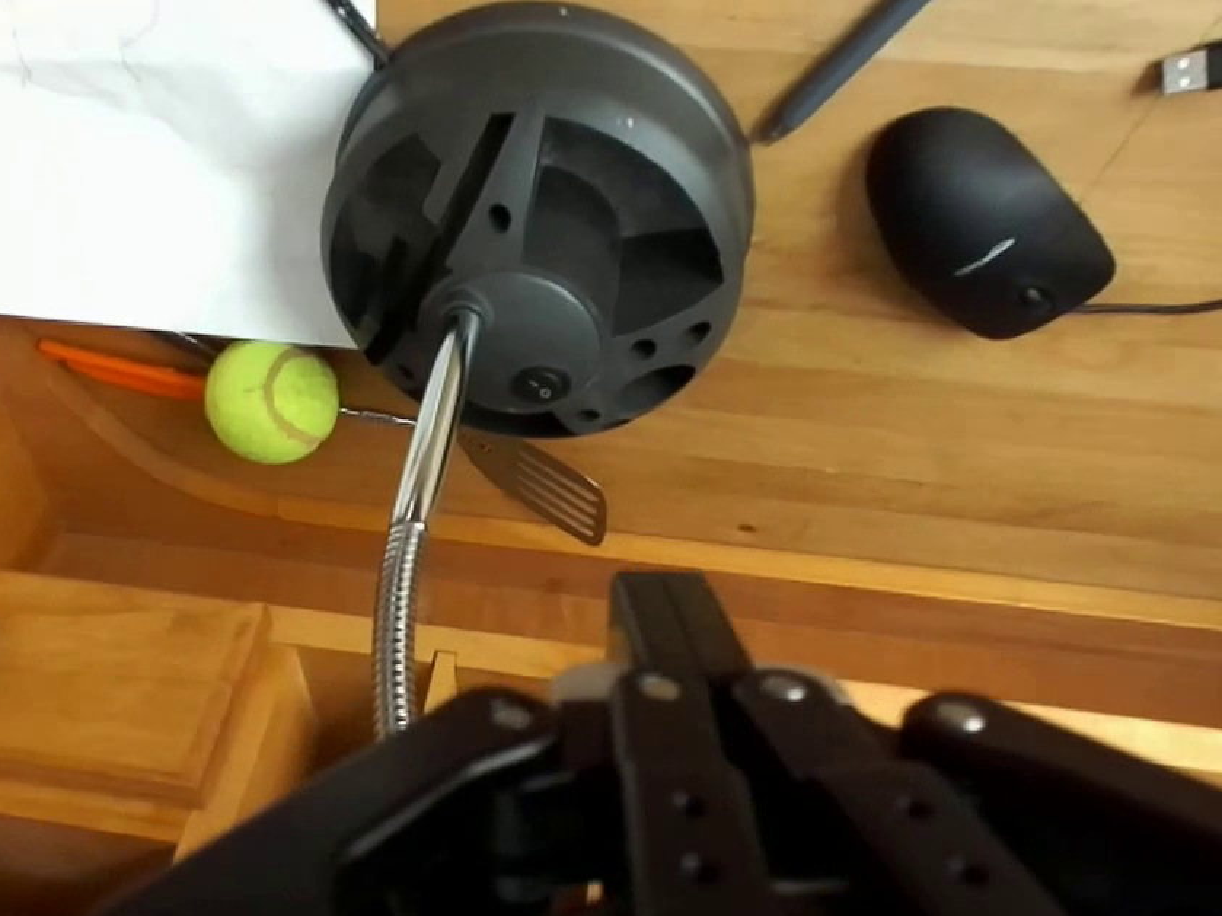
What is the length of the mouse at its widest or tallest, whichever is longer (meters)? 0.099 m
